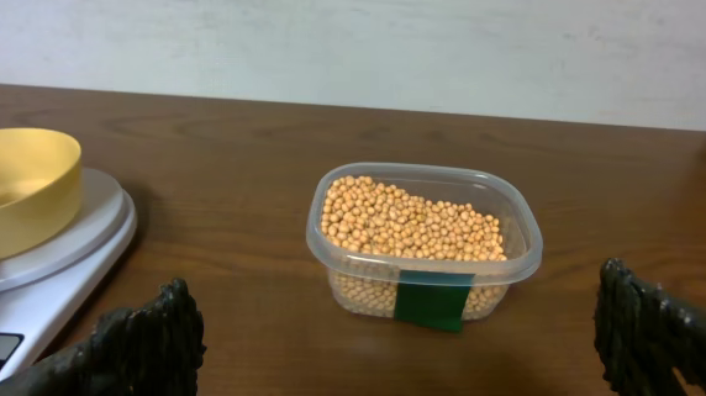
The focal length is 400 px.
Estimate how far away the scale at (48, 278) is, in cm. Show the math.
True span ≈ 5.1 cm
Edge pixels: (21, 253), (82, 302)
Apparent span = √((82 - 21)² + (302 - 253)²) = 78 px
Distance = focal length · true span / apparent span = 400 · 5.1 / 78 = 26.2 cm
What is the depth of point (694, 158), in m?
0.561
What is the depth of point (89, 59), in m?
0.564
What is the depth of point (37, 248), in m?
0.271
